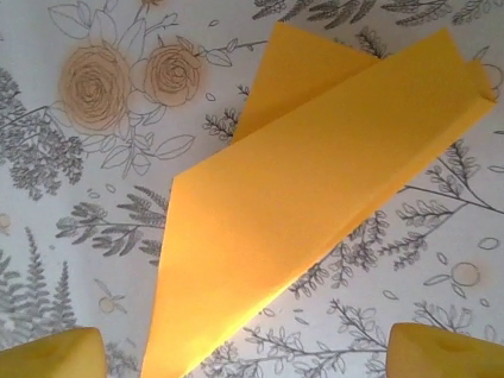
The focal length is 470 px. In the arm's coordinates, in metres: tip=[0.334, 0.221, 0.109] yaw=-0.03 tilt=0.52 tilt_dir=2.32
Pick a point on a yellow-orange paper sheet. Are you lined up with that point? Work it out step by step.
Yellow-orange paper sheet: pixel (341, 124)
Going straight down, the gripper lands at: (324, 257)
Gap right in the image ~ 0.008 m
Gap up in the image ~ 0.046 m
Image right, in the arm's axes = (cos(yaw), sin(yaw)) = (cos(-0.03), sin(-0.03)) = (1.000, -0.030)
Image up, in the arm's axes = (-sin(yaw), cos(yaw)) = (0.030, 1.000)
Move = gap right * image right + gap up * image up = 0.008 * (1.000, -0.030) + 0.046 * (0.030, 1.000) = (0.009, 0.046) m
Target = tip + move = (0.334, 0.221) + (0.009, 0.046) = (0.343, 0.267) m
Distance to move = sqrt(0.009**2 + 0.046**2) = 0.047 m
Lined up (within 0.02 m)? 0.047 >= 0.02, so no
